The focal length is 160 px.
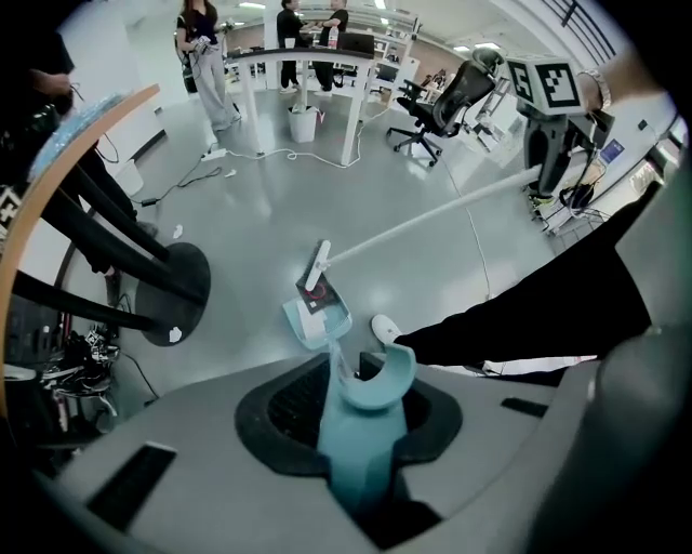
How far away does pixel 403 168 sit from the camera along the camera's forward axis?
1.284 metres

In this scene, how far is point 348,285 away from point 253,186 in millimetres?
925

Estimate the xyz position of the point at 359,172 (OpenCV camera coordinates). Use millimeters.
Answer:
(103, -807, 1145)

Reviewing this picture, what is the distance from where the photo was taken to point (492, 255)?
1115 millimetres

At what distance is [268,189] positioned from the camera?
948mm

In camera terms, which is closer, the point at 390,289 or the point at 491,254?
the point at 390,289

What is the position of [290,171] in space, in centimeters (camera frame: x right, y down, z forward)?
(-40.8, -76.4, 103.8)

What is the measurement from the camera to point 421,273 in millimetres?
911

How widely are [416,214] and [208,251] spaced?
135.5 centimetres

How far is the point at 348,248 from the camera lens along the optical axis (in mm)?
885

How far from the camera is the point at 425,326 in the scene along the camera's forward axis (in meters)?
0.802

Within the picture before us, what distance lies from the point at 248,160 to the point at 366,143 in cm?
110.3

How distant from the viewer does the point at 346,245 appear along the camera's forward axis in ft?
2.922

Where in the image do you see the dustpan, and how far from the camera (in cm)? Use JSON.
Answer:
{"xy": [317, 317], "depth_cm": 72.8}

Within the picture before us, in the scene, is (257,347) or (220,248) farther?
(220,248)

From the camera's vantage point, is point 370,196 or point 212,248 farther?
point 370,196

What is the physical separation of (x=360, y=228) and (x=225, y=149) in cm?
143.9

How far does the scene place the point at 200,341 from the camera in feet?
1.934
